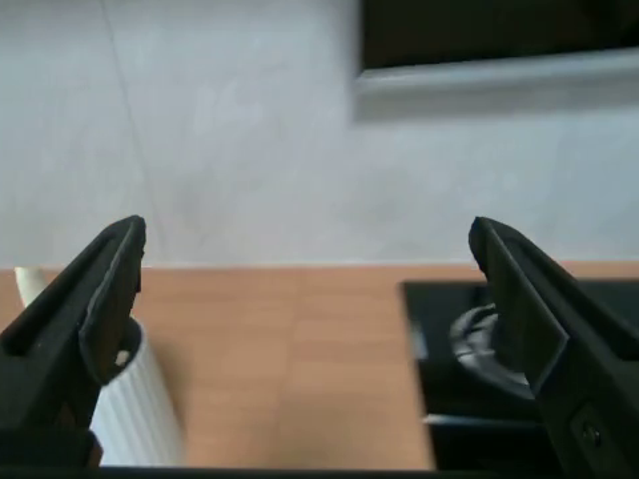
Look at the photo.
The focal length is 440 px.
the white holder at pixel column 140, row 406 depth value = 42.8 cm
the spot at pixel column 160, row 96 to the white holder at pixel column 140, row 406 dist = 57.9 cm
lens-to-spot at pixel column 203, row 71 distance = 76.4 cm
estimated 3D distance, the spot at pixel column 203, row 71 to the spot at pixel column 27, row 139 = 41.0 cm
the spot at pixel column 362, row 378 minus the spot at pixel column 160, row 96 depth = -12.8 cm
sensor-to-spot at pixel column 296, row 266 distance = 95.0 cm
